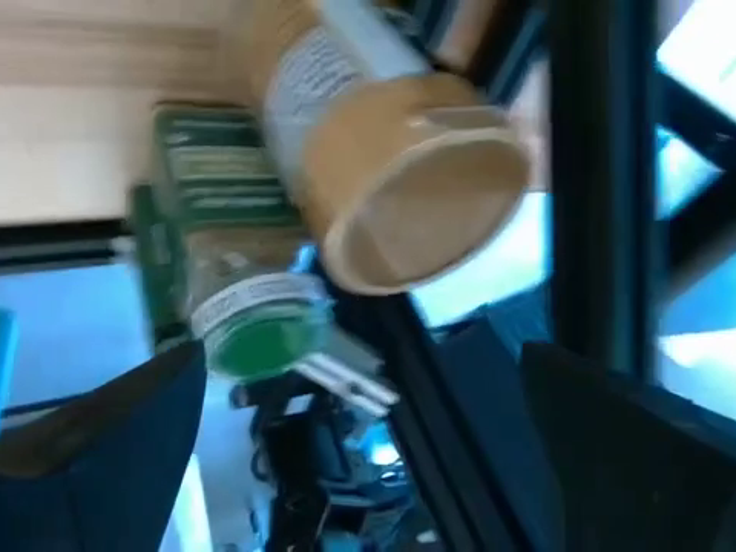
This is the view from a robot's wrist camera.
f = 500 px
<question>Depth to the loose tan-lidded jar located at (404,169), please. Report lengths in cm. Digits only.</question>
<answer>11.4</answer>
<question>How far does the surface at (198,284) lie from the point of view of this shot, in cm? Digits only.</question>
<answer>14.8</answer>
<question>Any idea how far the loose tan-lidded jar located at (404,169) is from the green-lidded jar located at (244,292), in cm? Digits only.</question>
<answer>6.2</answer>
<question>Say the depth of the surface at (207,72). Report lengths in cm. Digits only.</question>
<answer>19.1</answer>
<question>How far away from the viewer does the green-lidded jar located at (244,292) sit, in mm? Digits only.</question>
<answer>146</answer>
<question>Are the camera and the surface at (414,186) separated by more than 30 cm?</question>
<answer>no</answer>
